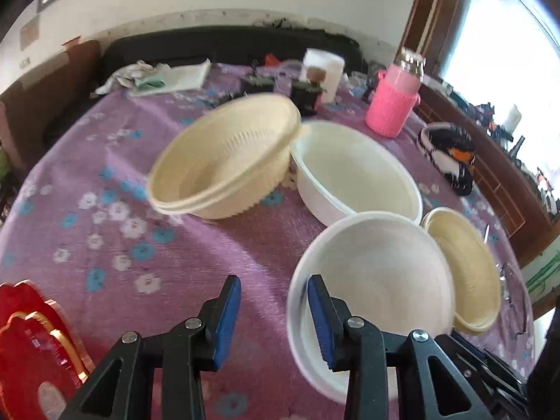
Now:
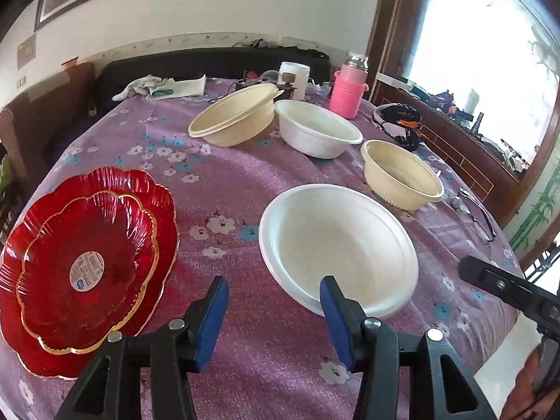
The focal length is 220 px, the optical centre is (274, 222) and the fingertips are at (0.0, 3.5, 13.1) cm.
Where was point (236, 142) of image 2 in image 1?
[224, 215]
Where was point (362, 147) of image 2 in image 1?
[424, 225]
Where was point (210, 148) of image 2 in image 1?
[181, 216]
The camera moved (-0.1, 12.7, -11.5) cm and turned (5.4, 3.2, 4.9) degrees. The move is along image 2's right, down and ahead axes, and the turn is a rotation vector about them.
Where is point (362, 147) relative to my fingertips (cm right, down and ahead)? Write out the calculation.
Same point in image 1: (424, 225)
Lens distortion: too large to triangulate
Estimated depth ≈ 28.9 cm
Right of the camera ≈ 12.8 cm
Down from the camera ≈ -11.0 cm
Offset = (right, down, depth) - fingertips = (12.8, -11.0, 28.9) - (0.0, 3.5, 13.1) = (12.8, -14.5, 15.8) cm
Between the fingers? no
